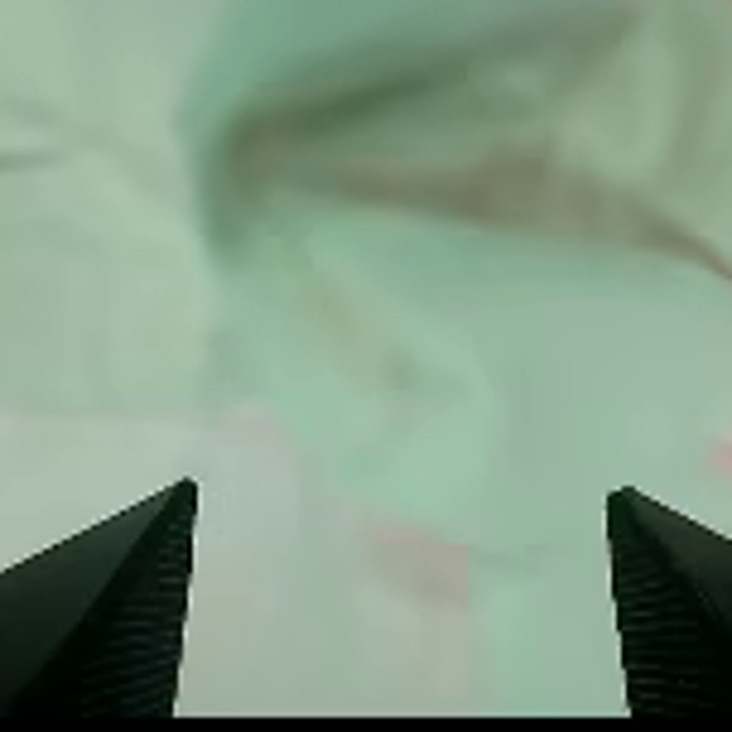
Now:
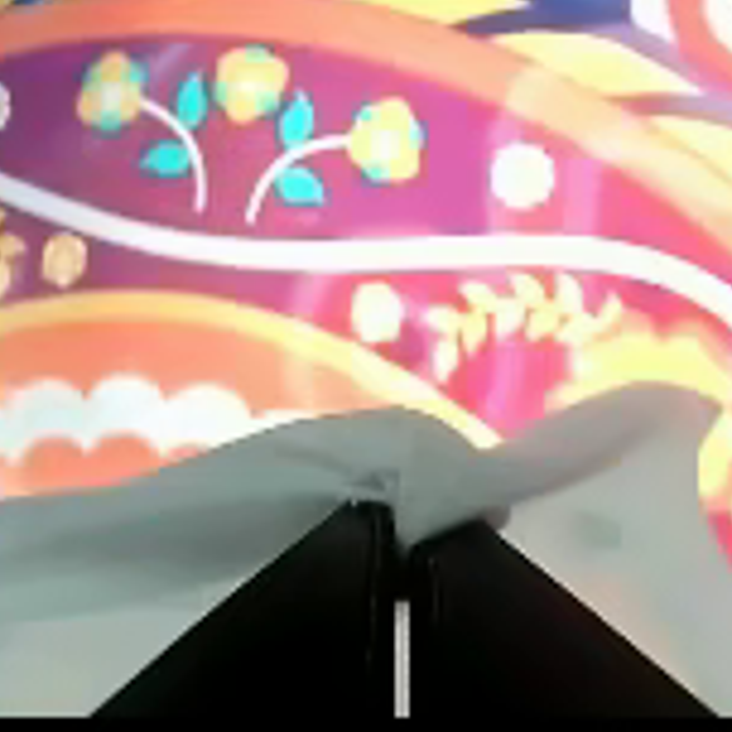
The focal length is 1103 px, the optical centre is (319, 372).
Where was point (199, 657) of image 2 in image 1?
on the gripper
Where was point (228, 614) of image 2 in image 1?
on the gripper
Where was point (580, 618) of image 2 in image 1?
on the gripper
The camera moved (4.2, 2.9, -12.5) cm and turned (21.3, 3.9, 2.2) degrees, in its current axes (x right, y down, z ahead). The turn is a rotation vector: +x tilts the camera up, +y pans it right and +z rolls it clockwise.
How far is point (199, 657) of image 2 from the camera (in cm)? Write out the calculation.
In image 1: it moves with the camera, so can't triangulate
Depth ~ 11.3 cm
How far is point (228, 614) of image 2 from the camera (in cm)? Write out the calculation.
In image 1: it moves with the camera, so can't triangulate
Depth ~ 12.4 cm
